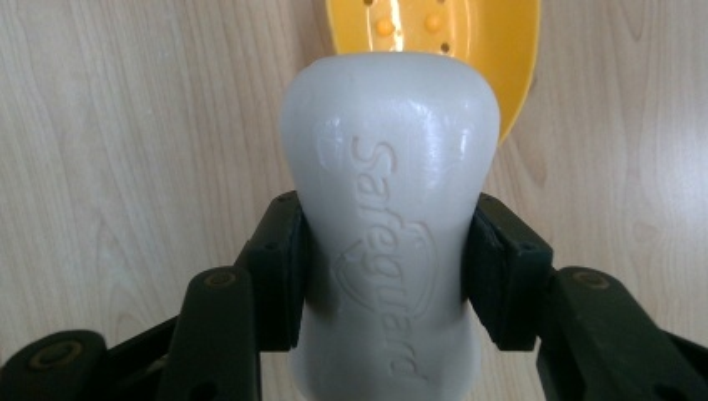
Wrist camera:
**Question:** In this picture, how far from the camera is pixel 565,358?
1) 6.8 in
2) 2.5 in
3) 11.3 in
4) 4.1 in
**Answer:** 2

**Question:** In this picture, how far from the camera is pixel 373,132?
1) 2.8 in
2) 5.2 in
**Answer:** 1

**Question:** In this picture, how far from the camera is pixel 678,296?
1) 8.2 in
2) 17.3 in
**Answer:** 1

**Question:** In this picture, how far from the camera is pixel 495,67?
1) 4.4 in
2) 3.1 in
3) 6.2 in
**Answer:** 3

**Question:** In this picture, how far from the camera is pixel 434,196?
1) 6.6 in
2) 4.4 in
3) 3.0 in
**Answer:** 3

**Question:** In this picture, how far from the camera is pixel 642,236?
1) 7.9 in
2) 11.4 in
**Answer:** 1

